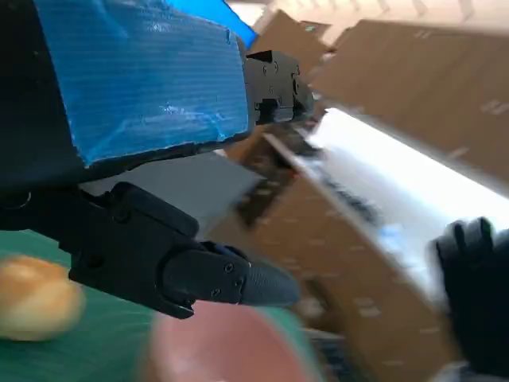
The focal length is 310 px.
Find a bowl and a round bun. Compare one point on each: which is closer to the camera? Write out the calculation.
Bowl: at (231, 350), depth ≈ 38.7 cm
Round bun: at (36, 298), depth ≈ 26.1 cm
Comparison: 26.1 < 38.7
Closer: round bun
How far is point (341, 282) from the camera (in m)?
2.063
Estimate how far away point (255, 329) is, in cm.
39.5
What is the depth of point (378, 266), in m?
1.954
